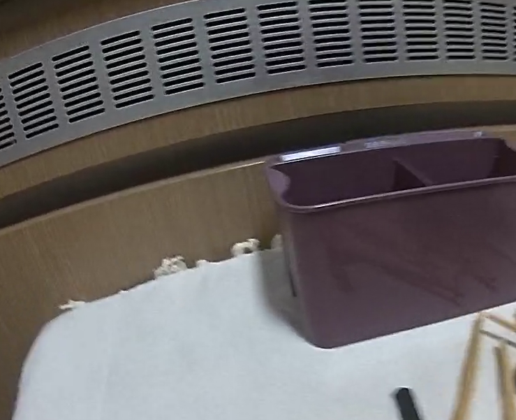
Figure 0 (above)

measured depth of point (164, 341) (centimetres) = 29.7
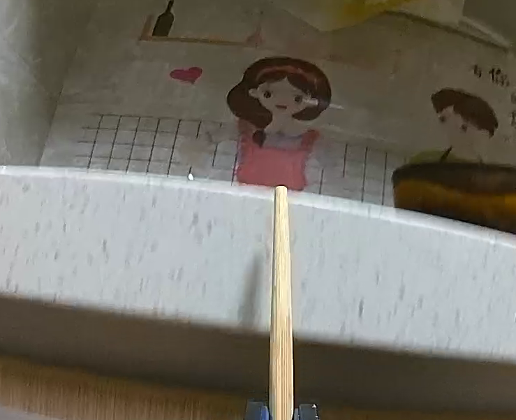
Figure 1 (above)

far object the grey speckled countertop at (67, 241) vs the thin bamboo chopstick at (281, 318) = grey speckled countertop
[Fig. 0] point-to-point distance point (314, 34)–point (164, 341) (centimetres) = 25.3
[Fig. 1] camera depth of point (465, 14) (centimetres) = 85.2
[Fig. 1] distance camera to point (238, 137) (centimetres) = 81.4
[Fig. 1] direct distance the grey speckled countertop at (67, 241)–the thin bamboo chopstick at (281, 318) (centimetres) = 9.1
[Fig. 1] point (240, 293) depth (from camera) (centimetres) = 15.4
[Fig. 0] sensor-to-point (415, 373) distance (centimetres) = 23.6
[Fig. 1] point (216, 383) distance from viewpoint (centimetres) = 16.8
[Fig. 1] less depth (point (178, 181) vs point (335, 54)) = point (178, 181)
